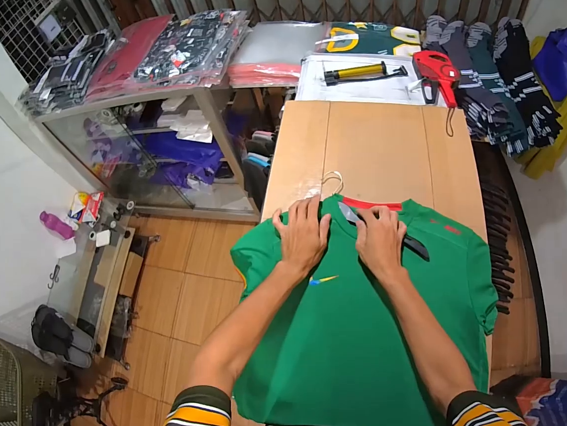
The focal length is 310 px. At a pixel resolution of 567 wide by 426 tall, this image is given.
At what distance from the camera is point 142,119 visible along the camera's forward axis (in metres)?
1.221

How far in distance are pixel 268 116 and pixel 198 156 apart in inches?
14.91

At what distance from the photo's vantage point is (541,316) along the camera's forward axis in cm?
116.7

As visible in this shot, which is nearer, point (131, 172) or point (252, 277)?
point (252, 277)

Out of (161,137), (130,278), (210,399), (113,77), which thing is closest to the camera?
(210,399)

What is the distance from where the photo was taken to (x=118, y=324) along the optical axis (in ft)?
4.864

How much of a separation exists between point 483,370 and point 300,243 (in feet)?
1.481

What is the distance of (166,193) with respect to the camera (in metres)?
1.860

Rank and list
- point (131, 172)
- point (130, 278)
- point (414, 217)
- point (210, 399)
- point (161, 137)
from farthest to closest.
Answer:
point (131, 172), point (130, 278), point (161, 137), point (414, 217), point (210, 399)

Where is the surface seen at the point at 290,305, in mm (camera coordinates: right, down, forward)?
(12, 182, 585)

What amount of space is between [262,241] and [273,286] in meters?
0.140

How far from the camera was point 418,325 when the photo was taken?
1.438 feet

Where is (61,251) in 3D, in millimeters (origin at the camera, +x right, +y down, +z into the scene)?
(-1312, 232, 1446)

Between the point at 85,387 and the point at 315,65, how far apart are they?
2.241 m

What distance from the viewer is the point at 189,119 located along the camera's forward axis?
101.9 centimetres

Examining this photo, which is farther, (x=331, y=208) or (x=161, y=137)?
(x=161, y=137)

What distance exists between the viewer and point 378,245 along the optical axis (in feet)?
1.746

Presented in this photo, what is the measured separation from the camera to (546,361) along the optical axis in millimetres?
1060

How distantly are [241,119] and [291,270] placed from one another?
98.0 centimetres

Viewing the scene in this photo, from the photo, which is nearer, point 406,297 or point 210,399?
point 210,399

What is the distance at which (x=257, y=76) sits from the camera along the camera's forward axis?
994 millimetres

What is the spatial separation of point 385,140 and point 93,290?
1757mm

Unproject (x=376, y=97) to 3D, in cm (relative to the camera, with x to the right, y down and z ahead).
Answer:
(26.2, -32.6, 79.3)
